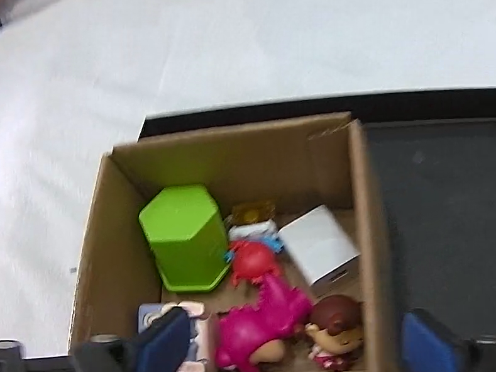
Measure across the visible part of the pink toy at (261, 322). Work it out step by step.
Actual size ≈ 5.6 cm
Endpoints: (232, 367), (287, 283)
Size in pixels = √((287 − 232)² + (367 − 283)²) = 100 px
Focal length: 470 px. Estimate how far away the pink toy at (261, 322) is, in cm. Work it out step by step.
Depth = focal length × actual size ÷ size in pixels = 470 × 5.6 ÷ 100 = 26.3 cm
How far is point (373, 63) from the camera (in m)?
0.384
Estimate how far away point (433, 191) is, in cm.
30.5
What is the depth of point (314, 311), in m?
0.248
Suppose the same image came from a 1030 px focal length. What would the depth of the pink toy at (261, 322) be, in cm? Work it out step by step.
Depth = focal length × actual size ÷ size in pixels = 1030 × 5.6 ÷ 100 = 57.7 cm
